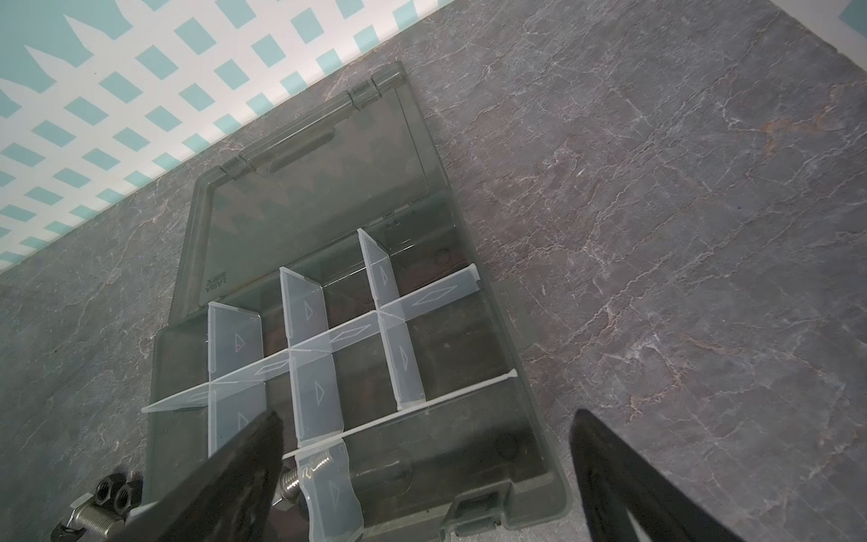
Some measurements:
<question>Does a forward move of 11 inches leave the gripper's fingertips short of the grey organizer box located at (302, 309)?</question>
<answer>no</answer>
<question>Judging by the picture, is the gripper right of the grey organizer box located at (302, 309) or left of it?</question>
<answer>right</answer>
<question>Is the lid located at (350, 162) to the left or right of the gripper in the image?</question>
<answer>left</answer>
<question>vertically in the picture, does the lid go down or up to reach the grey organizer box located at (302, 309)?</question>
<answer>down</answer>
